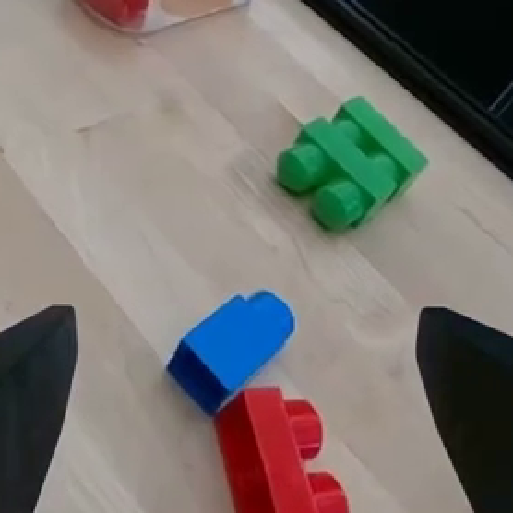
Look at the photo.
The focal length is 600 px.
1. Versus the green block at (349,163), is the blue block at (231,344) further right or further left in the image? Answer in JSON.
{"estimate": "left"}
2. Quick check: is the blue block at (231,344) less than 2 in wide? Answer in JSON.
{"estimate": true}
3. Which direction in the image, down or up, should the blue block at (231,344) be moved toward the green block at (349,163)? Answer in JSON.
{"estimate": "up"}
